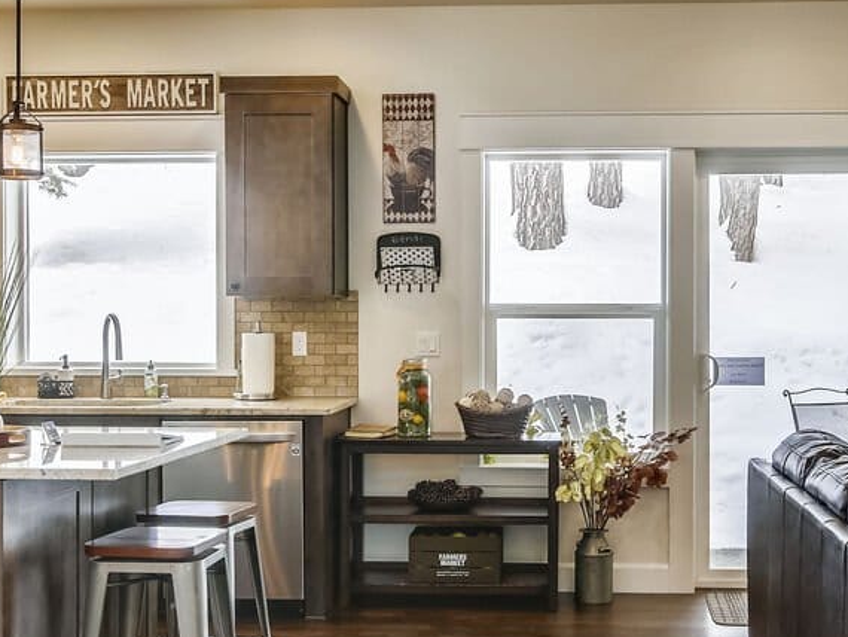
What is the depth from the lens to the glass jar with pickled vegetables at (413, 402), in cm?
534.8
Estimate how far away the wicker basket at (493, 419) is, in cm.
529.7
